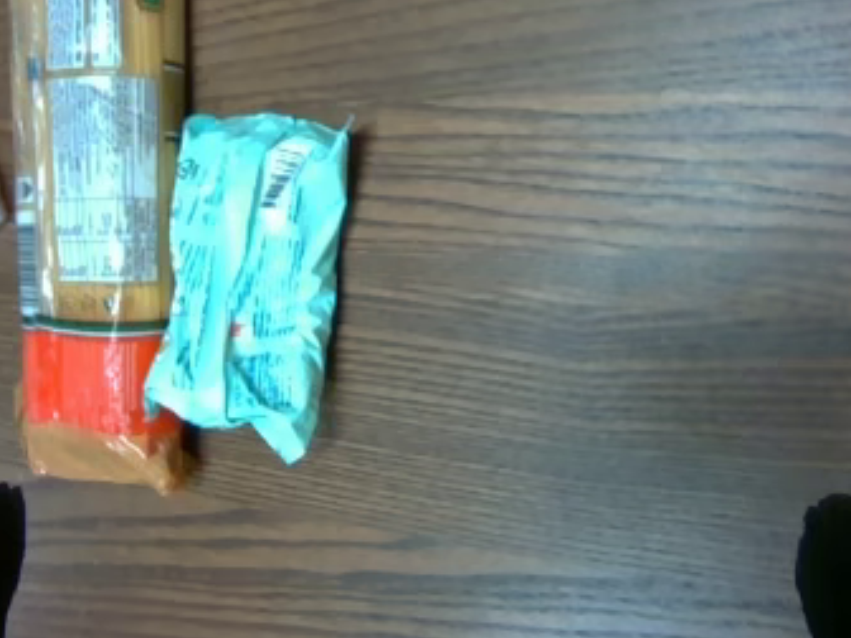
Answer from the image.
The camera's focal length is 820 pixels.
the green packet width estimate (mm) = 61
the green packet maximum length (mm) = 119
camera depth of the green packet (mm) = 305
